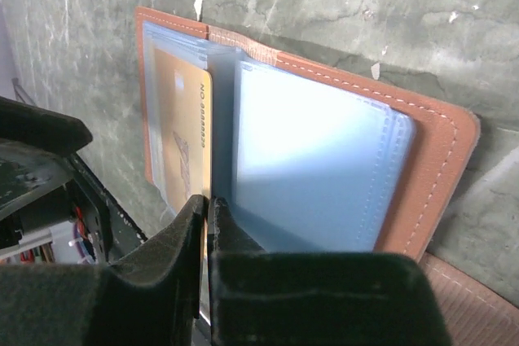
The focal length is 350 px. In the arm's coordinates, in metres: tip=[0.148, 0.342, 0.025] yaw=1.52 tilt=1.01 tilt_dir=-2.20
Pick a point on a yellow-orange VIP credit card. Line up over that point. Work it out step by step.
Yellow-orange VIP credit card: pixel (184, 81)
Spot straight below the gripper: (239, 194)
Error right in the picture ≈ -0.014 m
Error up in the picture ≈ 0.050 m
Picture right, in the arm's axes = (cos(yaw), sin(yaw)) = (cos(1.52), sin(1.52)) = (0.051, 0.999)
Picture up, in the arm's axes = (-sin(yaw), cos(yaw)) = (-0.999, 0.051)
Move = error right × picture right + error up × picture up = -0.014 × (0.051, 0.999) + 0.050 × (-0.999, 0.051) = (-0.051, -0.011) m
Target = tip + move = (0.148, 0.342) + (-0.051, -0.011) = (0.097, 0.331) m
Distance to move = √((-0.051)² + (-0.011)²) = 0.052 m
Lined up before moving (within 0.02 m)? 0.052 ≥ 0.02, so no
